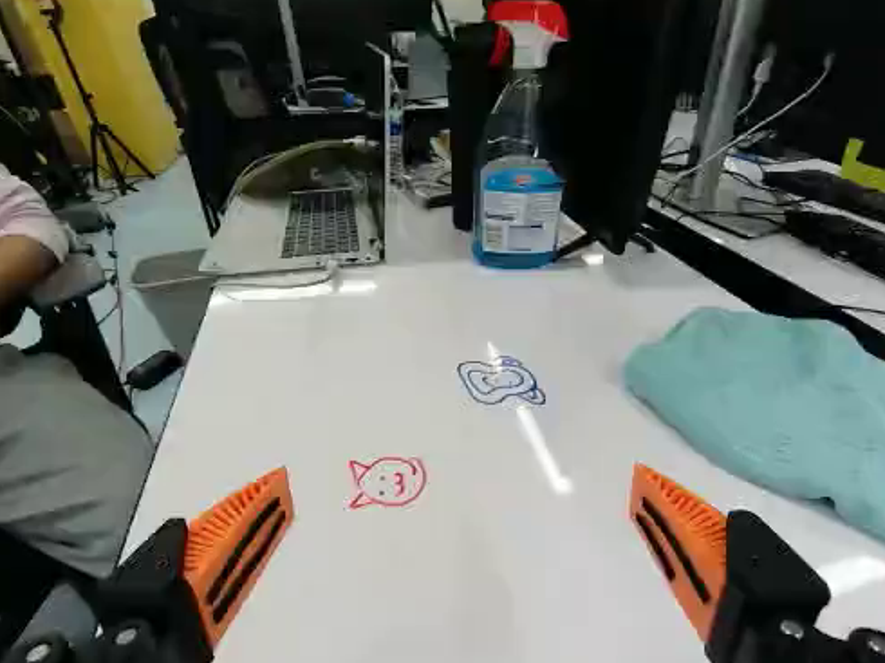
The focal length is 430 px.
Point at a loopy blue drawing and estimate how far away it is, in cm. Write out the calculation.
Pixel: (497, 382)
Edge pixels: (461, 380), (535, 380)
Size in pixels = 535 - 461 = 74 px
Real size ≈ 6.6 cm
Distance = focal length * real size / size in pixels = 430 * 6.6 / 74 = 38.4 cm
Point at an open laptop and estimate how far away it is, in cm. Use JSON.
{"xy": [320, 224], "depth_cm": 63.1}
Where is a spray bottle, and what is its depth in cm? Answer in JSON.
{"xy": [517, 205], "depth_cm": 50.9}
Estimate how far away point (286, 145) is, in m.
1.307
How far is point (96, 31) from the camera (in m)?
2.739
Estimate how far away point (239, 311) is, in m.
0.466
